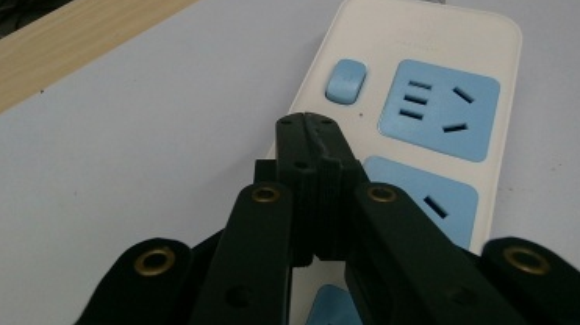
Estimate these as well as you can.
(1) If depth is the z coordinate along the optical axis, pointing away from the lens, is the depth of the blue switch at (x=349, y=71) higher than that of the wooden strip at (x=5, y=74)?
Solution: no
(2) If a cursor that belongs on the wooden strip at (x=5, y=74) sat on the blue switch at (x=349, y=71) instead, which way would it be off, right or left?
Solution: right
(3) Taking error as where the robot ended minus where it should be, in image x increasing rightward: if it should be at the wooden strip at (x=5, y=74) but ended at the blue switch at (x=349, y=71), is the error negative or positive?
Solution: positive
